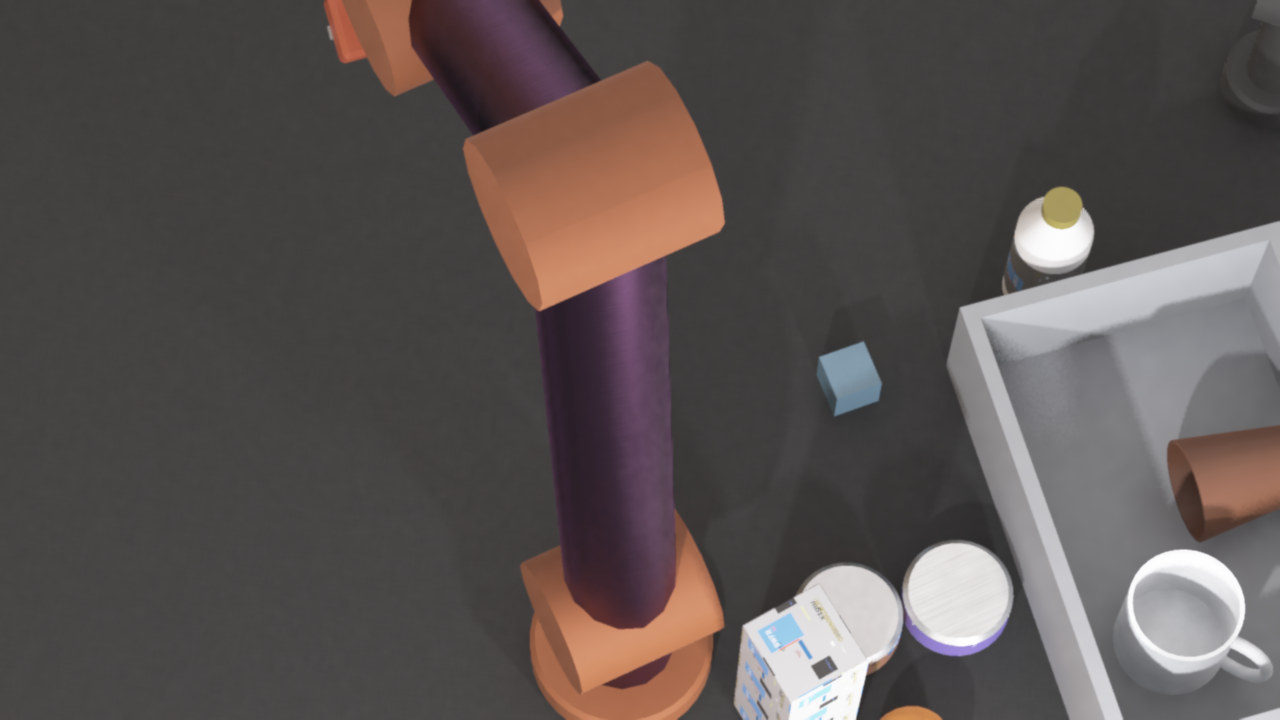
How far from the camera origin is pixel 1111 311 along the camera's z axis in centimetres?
282.8

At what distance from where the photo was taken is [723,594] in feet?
9.178

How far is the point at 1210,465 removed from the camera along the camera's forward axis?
275.2 centimetres

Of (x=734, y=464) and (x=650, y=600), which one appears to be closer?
(x=650, y=600)

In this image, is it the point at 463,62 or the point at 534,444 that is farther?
the point at 534,444

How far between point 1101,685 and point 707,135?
588mm

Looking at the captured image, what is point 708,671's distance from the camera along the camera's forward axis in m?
2.758

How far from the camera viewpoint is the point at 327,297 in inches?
113.68

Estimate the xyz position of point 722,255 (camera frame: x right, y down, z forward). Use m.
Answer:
(0.066, -0.084, 2.904)

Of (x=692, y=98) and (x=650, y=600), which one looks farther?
(x=692, y=98)

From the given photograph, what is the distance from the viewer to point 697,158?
6.665 ft

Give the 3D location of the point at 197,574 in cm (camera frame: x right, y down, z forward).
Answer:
(-34.4, 16.7, 280.0)

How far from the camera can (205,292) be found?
2888 millimetres

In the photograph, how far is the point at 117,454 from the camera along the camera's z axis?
2836mm

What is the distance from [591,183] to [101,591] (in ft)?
2.988

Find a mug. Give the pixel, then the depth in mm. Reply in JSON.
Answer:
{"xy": [1183, 625], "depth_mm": 2784}

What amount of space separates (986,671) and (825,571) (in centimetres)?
14.7

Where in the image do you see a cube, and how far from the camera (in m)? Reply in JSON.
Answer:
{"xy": [849, 378], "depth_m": 2.825}

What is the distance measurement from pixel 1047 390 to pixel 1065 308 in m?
0.094
